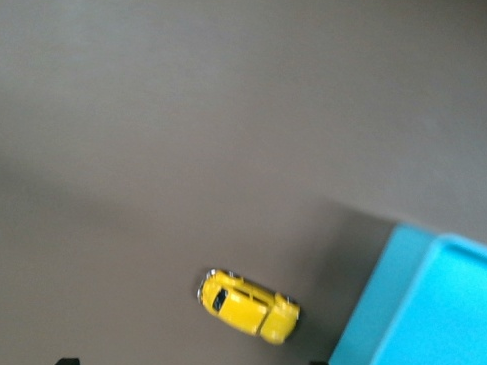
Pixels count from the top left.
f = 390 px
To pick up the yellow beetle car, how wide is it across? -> 5.1cm
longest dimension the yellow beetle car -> 10.9cm
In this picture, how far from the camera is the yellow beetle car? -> 39.4cm
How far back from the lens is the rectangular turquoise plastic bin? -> 41.6cm
